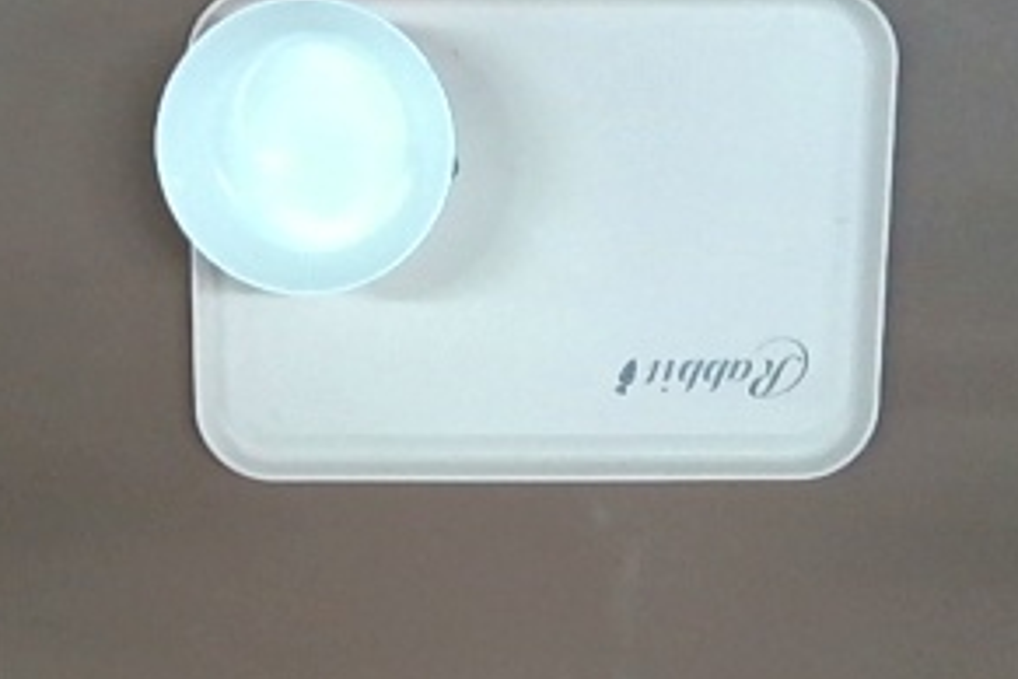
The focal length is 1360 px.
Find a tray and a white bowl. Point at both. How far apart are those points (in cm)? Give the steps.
Tray: pixel (641, 295), depth: about 60.4 cm
White bowl: pixel (299, 113), depth: about 57.1 cm
Difference in the image plane: about 16.9 cm
Depth difference = 60.4 - 57.1 = 3.3 cm
Straight-line distance = sqrt(difference in the image plane^2 + depth difference^2) = sqrt(16.9^2 + 3.3^2) = 17.2 cm
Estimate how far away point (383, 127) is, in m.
0.57
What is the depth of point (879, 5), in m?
0.58
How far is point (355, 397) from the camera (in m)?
0.61
